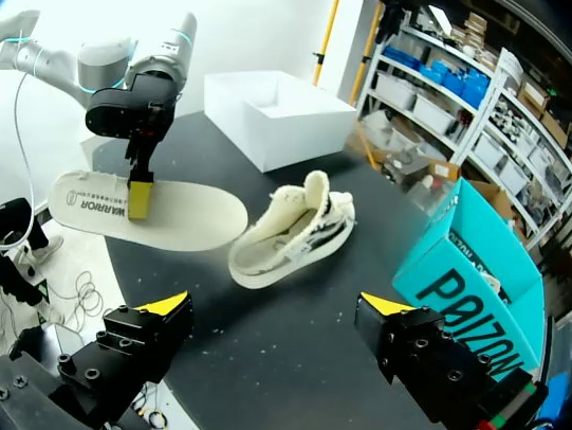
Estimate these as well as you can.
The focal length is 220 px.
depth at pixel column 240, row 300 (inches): 12.2
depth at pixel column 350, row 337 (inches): 11.7
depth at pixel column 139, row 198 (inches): 7.5
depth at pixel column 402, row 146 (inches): 78.3
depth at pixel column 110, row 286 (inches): 34.4
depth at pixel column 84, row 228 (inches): 6.1
